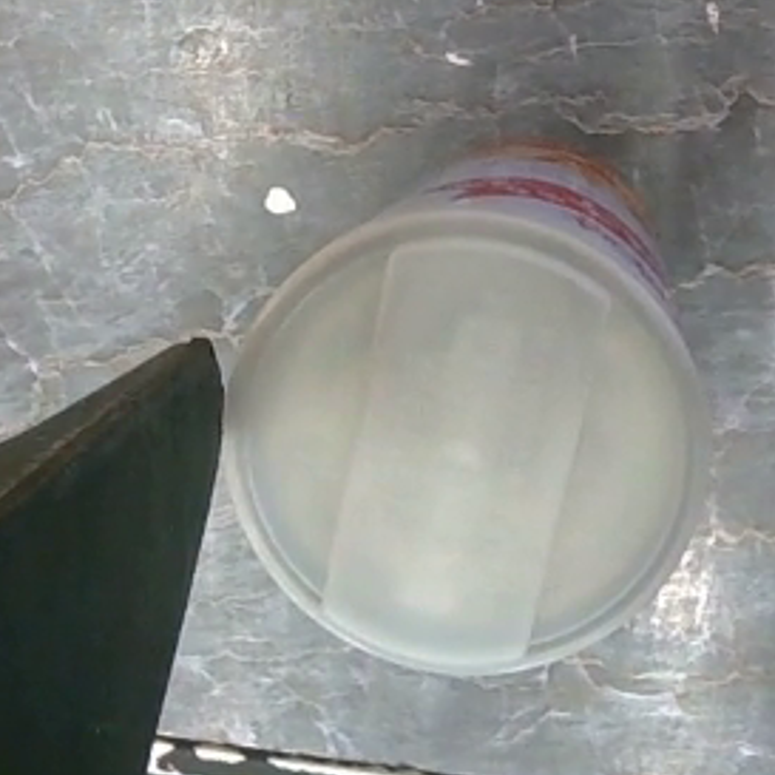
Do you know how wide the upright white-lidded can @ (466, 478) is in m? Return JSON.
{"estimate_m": 0.065}
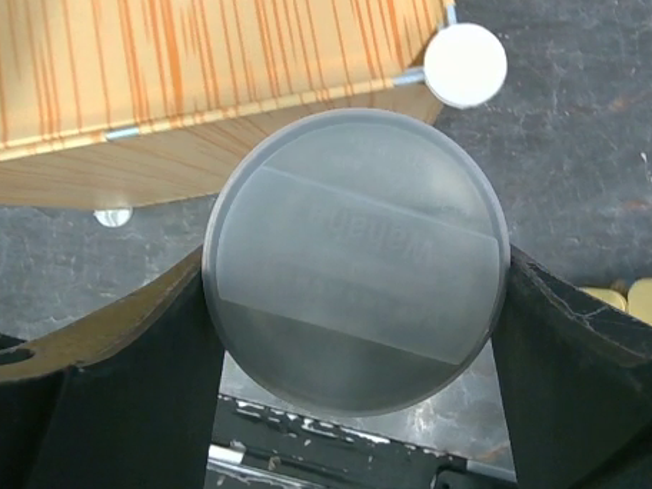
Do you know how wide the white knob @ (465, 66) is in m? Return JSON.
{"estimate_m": 0.036}
